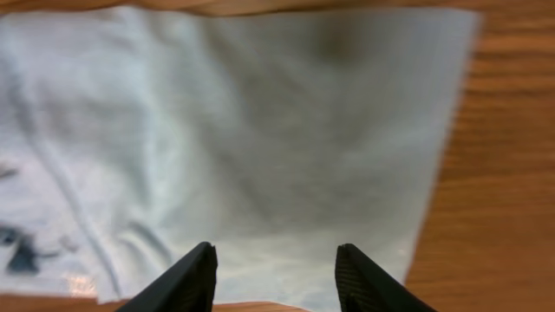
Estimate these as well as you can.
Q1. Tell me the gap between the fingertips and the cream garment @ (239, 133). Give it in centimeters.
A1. About 8.0 cm straight-line.

